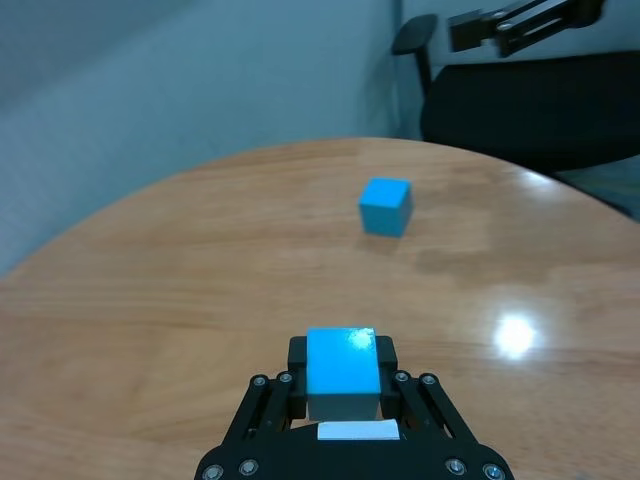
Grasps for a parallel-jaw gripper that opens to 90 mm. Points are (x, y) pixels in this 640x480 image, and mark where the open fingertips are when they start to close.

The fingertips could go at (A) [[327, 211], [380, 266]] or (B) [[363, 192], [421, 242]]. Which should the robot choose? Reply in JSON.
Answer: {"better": "B", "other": "slips"}

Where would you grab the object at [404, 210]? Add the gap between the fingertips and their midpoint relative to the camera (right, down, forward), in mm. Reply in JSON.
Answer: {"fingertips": [[355, 211], [422, 220]], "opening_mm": 53, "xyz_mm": [55, -21, 296]}

